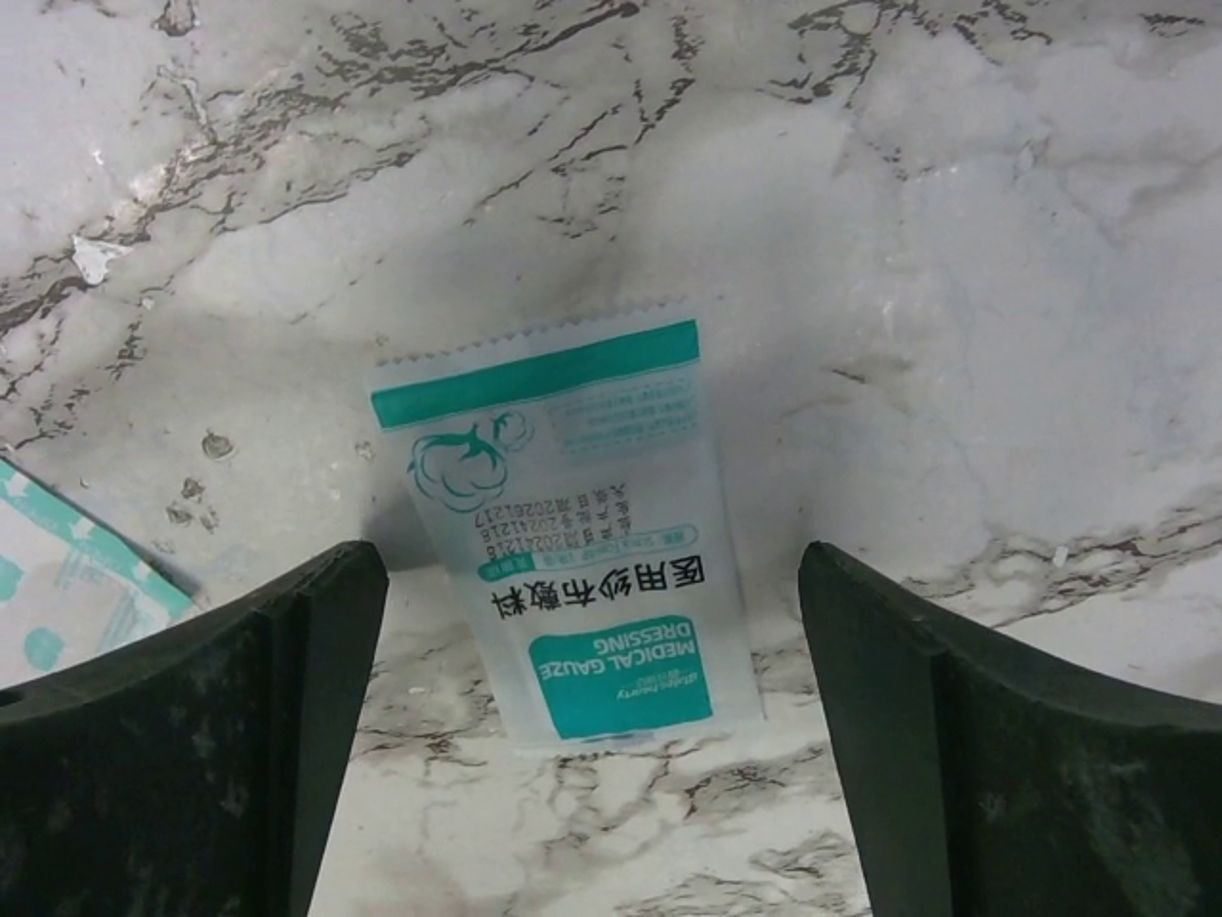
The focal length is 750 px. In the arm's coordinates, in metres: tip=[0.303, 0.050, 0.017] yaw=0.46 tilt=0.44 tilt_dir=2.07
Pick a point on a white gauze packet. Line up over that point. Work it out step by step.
White gauze packet: at (558, 449)
Where the gripper would land: (588, 550)
Offset right in the image ≈ -0.005 m
Offset up in the image ≈ 0.023 m
Image right, in the arm's axes = (cos(yaw), sin(yaw)) = (cos(0.46), sin(0.46)) = (0.896, 0.444)
Image up, in the arm's axes = (-sin(yaw), cos(yaw)) = (-0.444, 0.896)
Move = offset right × image right + offset up × image up = -0.005 × (0.896, 0.444) + 0.023 × (-0.444, 0.896) = (-0.015, 0.018) m
Goal = tip + move = (0.303, 0.050) + (-0.015, 0.018) = (0.288, 0.068) m
Distance to move = √((-0.015)² + 0.018²) = 0.023 m
Lined up to begin with (within 0.02 m)? 0.023 ≥ 0.02, so no
